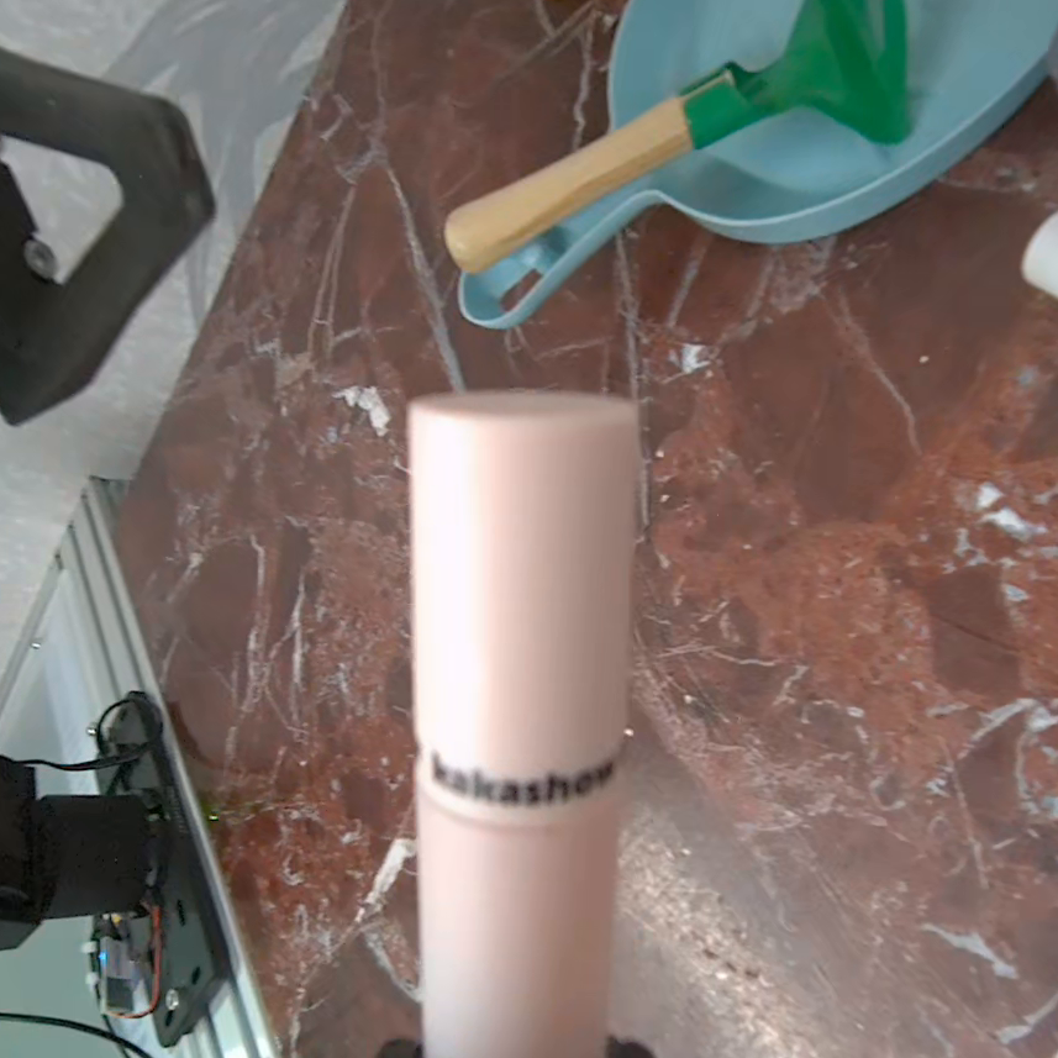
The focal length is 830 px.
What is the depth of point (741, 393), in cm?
27.6
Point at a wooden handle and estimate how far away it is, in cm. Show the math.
Location: (489, 226)
Edge pixels: (449, 250), (688, 127)
Size in pixels = √((688 - 449)² + (250 - 127)²) = 269 px
Actual size ≈ 8.8 cm
Depth = focal length × actual size / size in pixels = 830 × 8.8 / 269 = 27.2 cm
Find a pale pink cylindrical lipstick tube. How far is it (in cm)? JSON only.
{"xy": [522, 462], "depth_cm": 6.0}
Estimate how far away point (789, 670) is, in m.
0.252
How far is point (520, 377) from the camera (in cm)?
35.2
